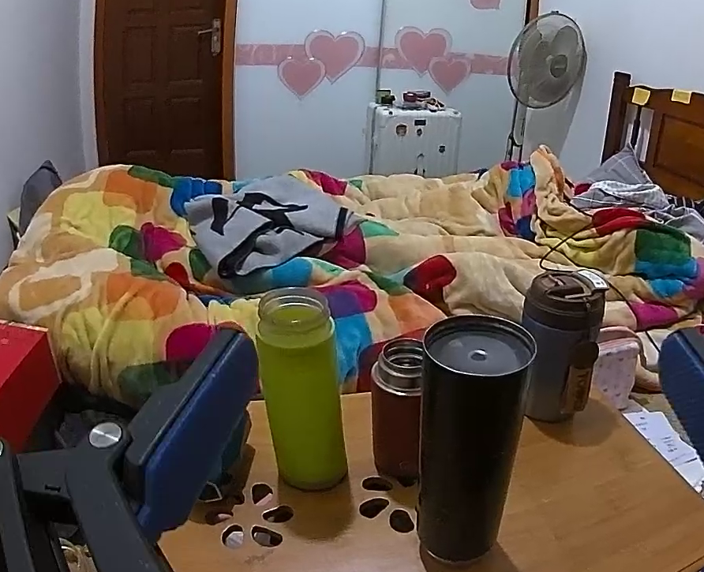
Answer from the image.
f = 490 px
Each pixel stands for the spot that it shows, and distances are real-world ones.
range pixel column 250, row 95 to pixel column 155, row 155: 917 mm.
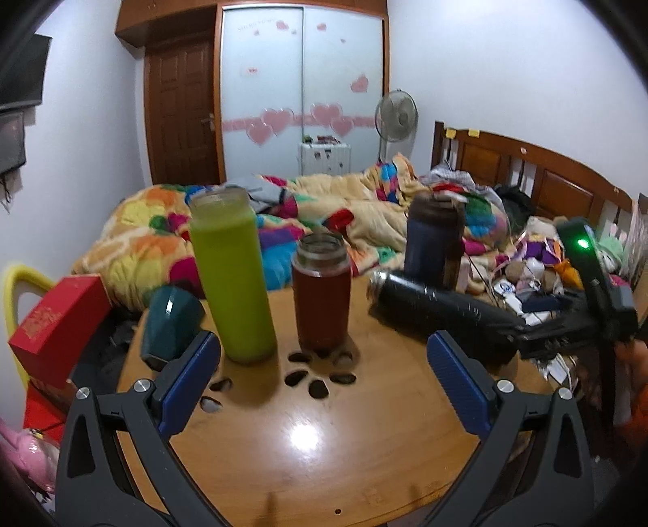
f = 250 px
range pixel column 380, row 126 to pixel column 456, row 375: 1874 mm.
